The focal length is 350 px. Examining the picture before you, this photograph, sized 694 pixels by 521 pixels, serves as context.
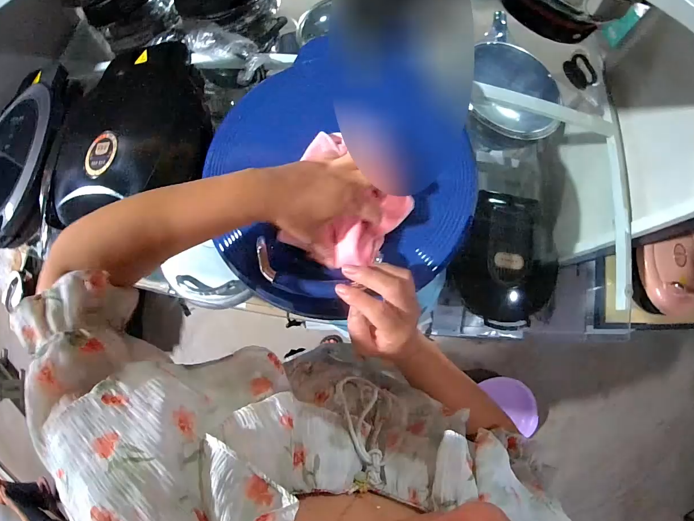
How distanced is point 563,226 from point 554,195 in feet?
0.393

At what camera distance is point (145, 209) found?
253mm

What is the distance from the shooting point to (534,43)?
80.7 cm

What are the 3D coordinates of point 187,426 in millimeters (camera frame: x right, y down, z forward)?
(-102, 101, 183)

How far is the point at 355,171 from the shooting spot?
329 mm

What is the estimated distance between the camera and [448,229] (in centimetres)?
38.9

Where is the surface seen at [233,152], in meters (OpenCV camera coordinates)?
(-0.146, -0.131, 0.409)

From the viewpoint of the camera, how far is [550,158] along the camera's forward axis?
35.30 inches

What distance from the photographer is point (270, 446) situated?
0.183 metres

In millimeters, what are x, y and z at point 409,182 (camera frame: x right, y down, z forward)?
(70, -88, 388)

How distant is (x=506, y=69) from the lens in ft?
2.709

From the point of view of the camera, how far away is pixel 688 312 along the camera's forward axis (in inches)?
27.10

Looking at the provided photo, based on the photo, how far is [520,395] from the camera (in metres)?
1.182
